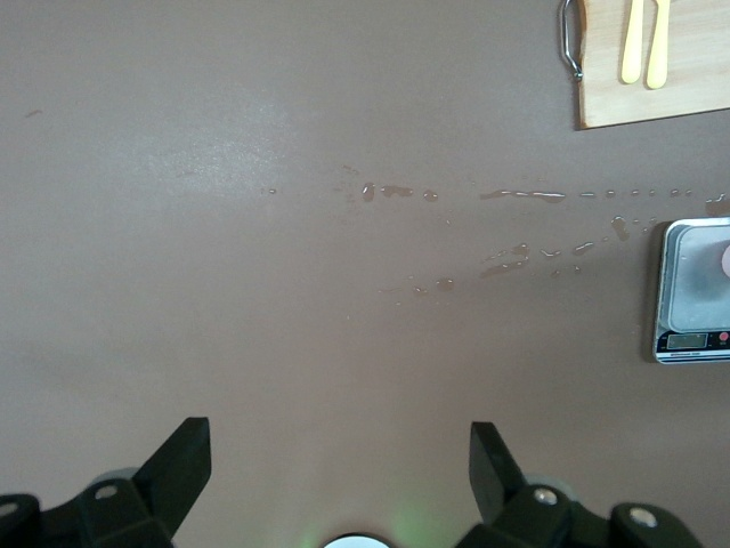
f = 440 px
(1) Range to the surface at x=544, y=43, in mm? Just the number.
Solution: 543
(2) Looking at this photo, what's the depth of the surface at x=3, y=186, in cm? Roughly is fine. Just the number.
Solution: 58
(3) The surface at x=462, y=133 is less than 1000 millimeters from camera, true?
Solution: Yes
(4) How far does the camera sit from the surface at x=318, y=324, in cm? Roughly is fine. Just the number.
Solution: 62
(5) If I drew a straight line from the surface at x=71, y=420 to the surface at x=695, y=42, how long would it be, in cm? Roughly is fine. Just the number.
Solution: 98
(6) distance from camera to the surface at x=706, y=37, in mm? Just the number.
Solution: 526
